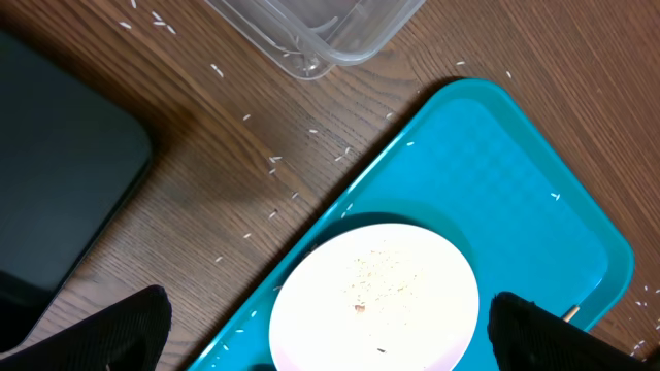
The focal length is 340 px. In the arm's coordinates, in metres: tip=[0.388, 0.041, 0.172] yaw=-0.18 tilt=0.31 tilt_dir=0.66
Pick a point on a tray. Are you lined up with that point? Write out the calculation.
Tray: pixel (468, 178)
Where the gripper would land: (282, 180)
Error right in the image ≈ 0.161 m
Error up in the image ≈ -0.003 m
Image right, in the arm's axes = (cos(yaw), sin(yaw)) = (cos(-0.18), sin(-0.18)) = (0.984, -0.179)
Image up, in the arm's axes = (-sin(yaw), cos(yaw)) = (0.179, 0.984)
Move = error right * image right + error up * image up = 0.161 * (0.984, -0.179) + (-0.003) * (0.179, 0.984) = (0.158, -0.032) m
Goal = tip + move = (0.388, 0.041) + (0.158, -0.032) = (0.546, 0.009) m
Distance to move = sqrt(0.158^2 + (-0.032)^2) = 0.161 m
Lined up (within 0.02 m)? 0.161 >= 0.02, so no
